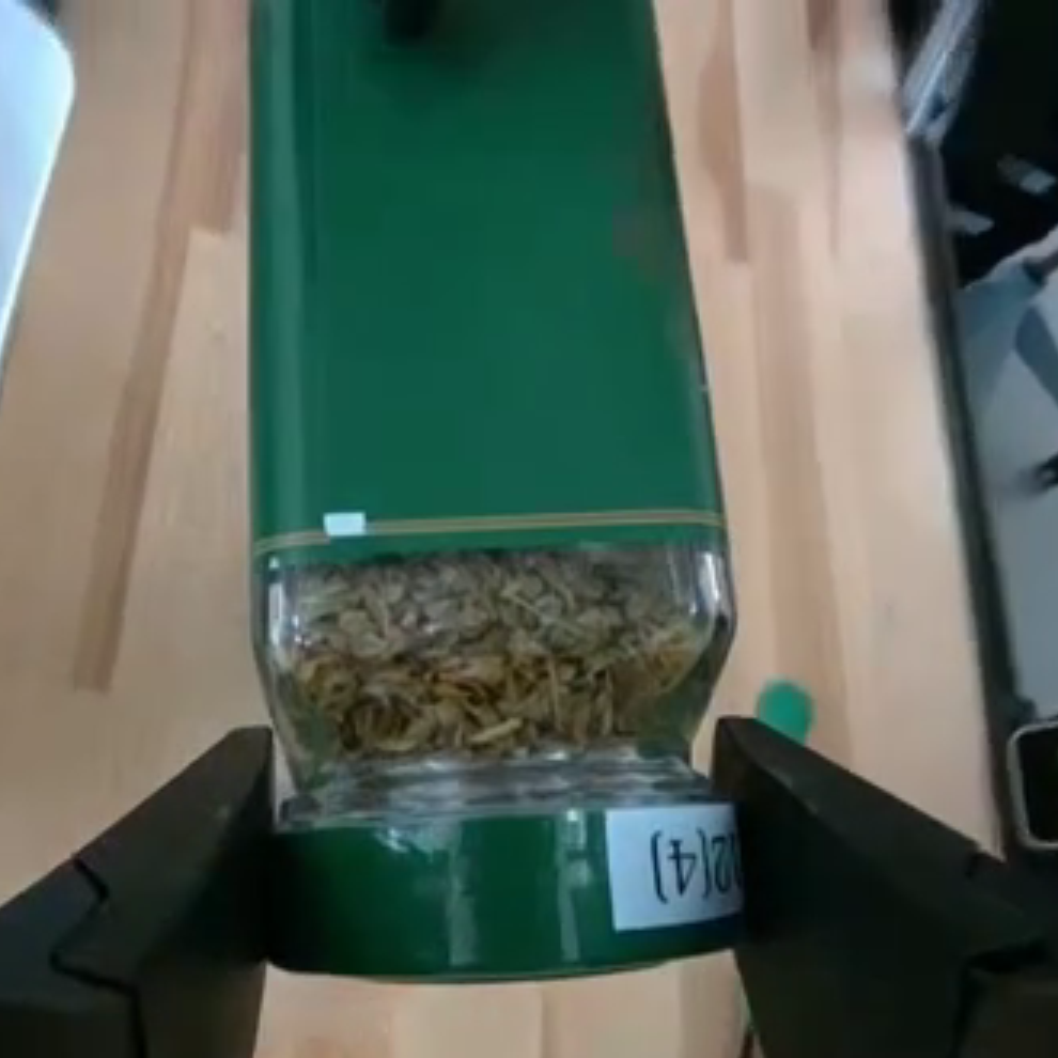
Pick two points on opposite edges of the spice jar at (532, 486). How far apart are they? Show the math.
Actual size ≈ 4.1 cm
Endpoints: (254, 493), (715, 482)
Apparent size = √((715 - 254)² + (493 - 482)²) = 461 px
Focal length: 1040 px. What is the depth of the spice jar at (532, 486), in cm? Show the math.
Distance = focal length × actual size / apparent size = 1040 × 4.1 / 461 = 9.2 cm
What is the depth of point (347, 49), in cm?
9.8
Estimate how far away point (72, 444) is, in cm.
29.3
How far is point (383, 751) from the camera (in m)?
0.088
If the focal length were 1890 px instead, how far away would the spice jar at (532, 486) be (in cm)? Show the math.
Distance = focal length × actual size / apparent size = 1890 × 4.1 / 461 = 16.8 cm
